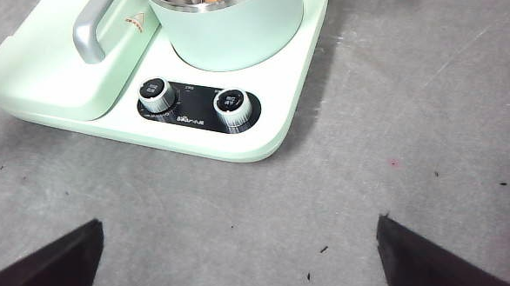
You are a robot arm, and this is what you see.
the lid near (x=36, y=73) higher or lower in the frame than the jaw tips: Higher.
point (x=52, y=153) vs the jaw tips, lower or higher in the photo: Higher.
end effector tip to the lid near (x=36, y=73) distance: 15.2 in.
